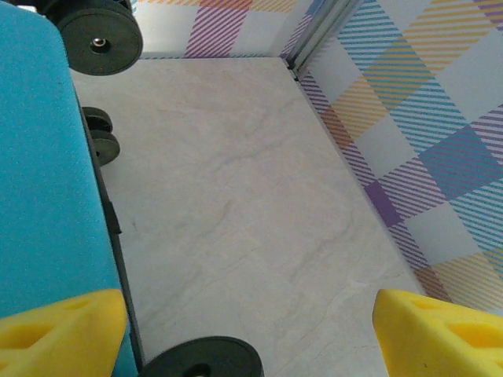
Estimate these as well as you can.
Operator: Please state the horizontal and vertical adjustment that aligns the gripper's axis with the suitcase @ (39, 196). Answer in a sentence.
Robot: To line the gripper up with the suitcase @ (39, 196) in its own frame, it should move 7.1cm left and 2.5cm up.
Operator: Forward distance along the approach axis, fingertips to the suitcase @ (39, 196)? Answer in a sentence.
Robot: The remaining forward travel before the fingers are even with the suitcase @ (39, 196) is 2.5cm.
